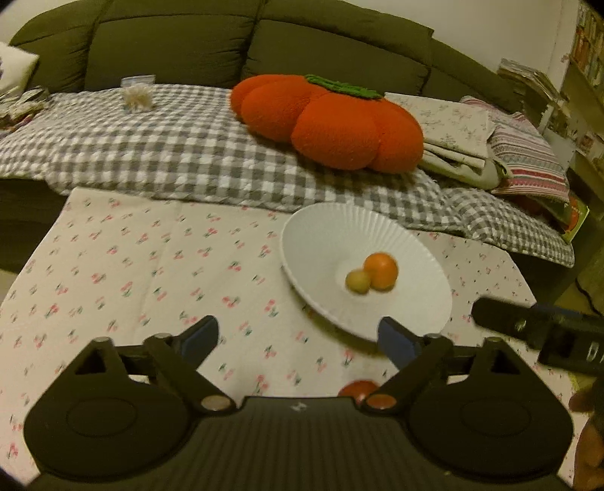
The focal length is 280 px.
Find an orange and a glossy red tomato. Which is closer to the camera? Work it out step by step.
Orange: pixel (380, 264), depth ≈ 32.1 cm
Glossy red tomato: pixel (357, 389), depth ≈ 20.6 cm
Comparison: 20.6 < 32.1
Closer: glossy red tomato
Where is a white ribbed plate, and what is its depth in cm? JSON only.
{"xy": [328, 241], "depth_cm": 34.9}
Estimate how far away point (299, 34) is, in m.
0.690
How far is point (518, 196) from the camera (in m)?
0.598
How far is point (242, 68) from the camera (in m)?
0.744
